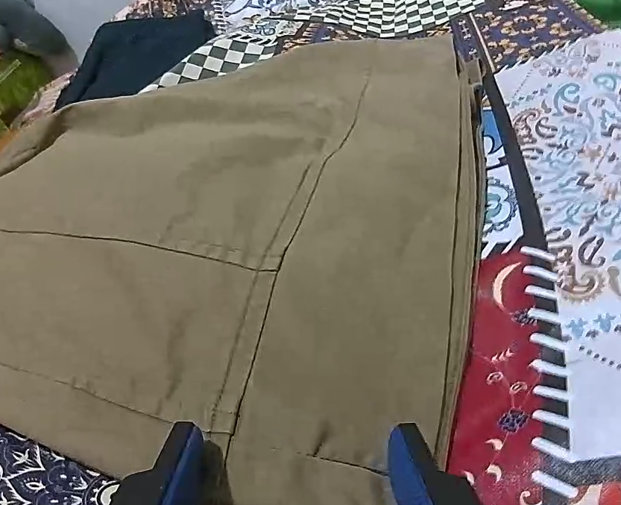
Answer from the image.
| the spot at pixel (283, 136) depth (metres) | 0.230 |
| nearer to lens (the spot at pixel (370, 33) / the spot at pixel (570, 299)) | spot at pixel (570, 299) |
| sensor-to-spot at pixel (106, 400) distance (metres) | 0.128 |
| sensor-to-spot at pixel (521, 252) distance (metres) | 0.170 |
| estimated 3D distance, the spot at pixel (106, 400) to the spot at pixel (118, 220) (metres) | 0.085 |
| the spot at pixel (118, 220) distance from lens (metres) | 0.185 |
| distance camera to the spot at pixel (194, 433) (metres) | 0.105 |
